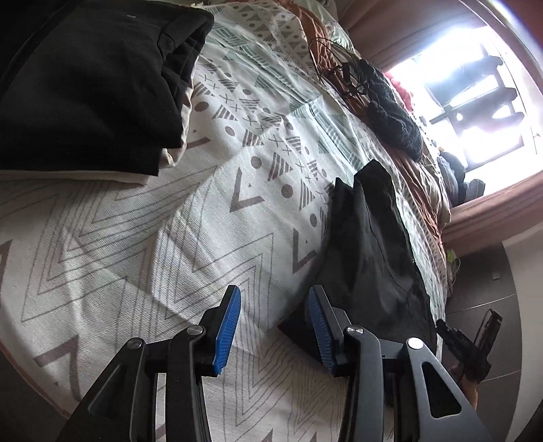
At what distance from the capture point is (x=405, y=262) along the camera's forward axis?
1.174 feet

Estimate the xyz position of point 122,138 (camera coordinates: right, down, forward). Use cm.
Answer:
(-7.6, -4.8, 7.6)

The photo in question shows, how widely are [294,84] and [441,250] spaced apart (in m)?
1.069

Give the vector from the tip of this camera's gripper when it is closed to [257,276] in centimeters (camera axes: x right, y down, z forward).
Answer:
(-1.3, -0.1, 3.5)

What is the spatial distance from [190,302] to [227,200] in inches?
3.43

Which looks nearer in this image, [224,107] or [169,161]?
[169,161]

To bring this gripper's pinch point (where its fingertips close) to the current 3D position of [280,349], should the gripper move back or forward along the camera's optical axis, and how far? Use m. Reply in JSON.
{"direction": "forward", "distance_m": 0.028}

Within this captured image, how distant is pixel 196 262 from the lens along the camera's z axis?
0.135 m

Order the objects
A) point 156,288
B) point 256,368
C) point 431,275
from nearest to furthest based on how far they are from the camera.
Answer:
point 156,288 < point 256,368 < point 431,275

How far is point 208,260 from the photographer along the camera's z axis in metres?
0.142

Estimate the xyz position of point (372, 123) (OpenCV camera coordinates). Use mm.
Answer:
(374, -417, 634)

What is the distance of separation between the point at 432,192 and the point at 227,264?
1179 mm

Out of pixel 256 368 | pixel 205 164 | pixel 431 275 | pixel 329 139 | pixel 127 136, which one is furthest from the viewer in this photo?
pixel 431 275

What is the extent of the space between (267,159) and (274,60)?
0.345 metres

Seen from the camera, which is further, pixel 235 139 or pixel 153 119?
pixel 235 139

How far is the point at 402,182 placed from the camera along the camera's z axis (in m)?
0.645

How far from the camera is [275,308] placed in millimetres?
169

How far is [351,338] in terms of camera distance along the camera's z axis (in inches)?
2.64

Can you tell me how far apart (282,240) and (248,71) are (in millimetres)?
302

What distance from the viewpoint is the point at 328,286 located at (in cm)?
17.9

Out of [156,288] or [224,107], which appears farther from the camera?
[224,107]

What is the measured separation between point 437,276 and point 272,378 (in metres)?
0.961

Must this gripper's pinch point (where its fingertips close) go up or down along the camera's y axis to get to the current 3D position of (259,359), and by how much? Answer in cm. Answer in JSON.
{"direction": "down", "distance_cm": 6.3}

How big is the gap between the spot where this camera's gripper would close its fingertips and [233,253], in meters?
0.046

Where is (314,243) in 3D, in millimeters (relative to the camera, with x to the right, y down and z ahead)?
(45, 10, 224)

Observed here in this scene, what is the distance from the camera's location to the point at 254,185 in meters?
0.196

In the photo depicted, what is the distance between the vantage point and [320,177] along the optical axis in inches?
11.48
